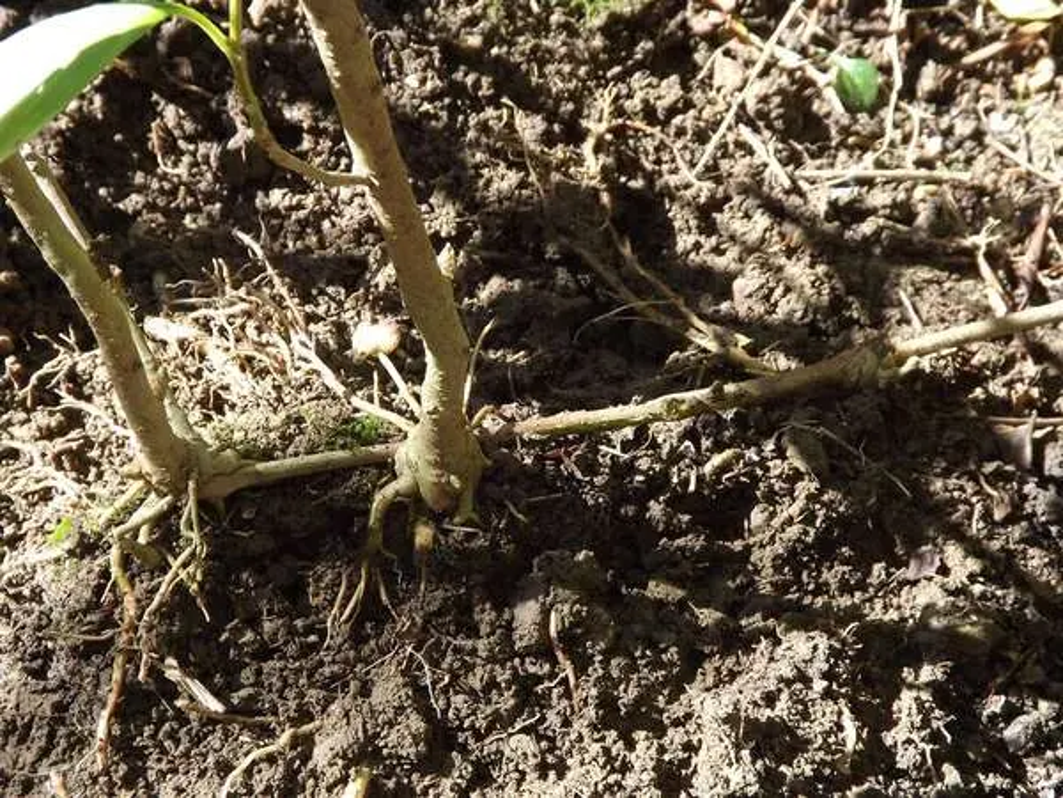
depth reading for the dry stick at pixel (x=688, y=314)	19.1 inches
measured depth of the exposed root at pixel (x=119, y=657)	17.5 inches
